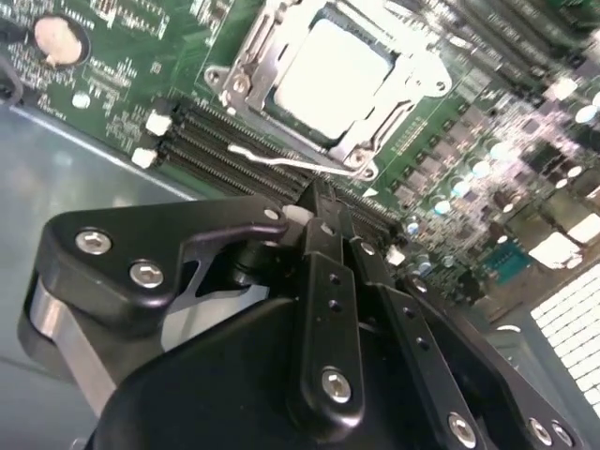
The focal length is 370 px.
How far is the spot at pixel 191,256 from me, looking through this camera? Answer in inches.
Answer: About 3 inches from the camera.
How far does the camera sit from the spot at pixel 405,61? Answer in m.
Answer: Its depth is about 0.17 meters.
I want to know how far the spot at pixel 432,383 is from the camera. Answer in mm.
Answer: Around 72 millimeters.
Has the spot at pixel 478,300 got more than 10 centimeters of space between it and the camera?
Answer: Yes
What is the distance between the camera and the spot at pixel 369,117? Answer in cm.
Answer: I'd say 18 centimeters.
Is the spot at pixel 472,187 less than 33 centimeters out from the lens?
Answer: Yes
